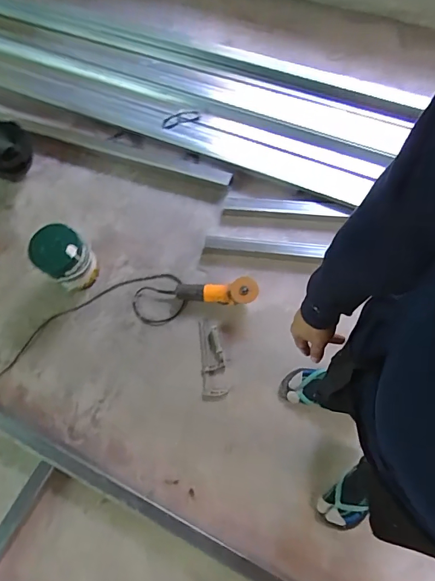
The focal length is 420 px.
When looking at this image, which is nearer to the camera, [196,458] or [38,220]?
[196,458]

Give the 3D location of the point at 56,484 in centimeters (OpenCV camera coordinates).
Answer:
(-48.1, 58.0, 125.4)

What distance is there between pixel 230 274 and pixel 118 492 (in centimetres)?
75.2

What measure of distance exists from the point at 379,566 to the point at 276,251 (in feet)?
3.112

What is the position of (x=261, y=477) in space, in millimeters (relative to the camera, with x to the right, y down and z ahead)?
(130, 557, 1244)

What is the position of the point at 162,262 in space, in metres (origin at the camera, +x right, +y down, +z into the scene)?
(-0.194, -0.097, 1.474)

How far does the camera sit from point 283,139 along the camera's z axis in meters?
1.551

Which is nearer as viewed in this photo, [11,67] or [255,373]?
[255,373]

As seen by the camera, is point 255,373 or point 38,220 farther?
point 38,220

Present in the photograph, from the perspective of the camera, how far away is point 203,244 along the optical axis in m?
1.462

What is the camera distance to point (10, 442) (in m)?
1.252

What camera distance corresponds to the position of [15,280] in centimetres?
154.2

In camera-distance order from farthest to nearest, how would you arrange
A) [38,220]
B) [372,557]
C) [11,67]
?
[11,67], [38,220], [372,557]

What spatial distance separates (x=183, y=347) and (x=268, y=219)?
0.534 metres

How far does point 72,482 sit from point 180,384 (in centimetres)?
42.7

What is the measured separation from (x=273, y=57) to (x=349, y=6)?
39.3cm

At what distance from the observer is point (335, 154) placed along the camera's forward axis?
1501 millimetres

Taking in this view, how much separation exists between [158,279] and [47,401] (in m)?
0.525

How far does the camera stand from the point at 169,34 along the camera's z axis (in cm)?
170.4

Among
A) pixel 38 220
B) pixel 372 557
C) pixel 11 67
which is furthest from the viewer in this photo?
pixel 11 67

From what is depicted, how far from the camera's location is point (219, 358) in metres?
1.339

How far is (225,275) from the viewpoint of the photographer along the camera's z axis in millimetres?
1441

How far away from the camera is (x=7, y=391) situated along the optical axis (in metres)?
1.376
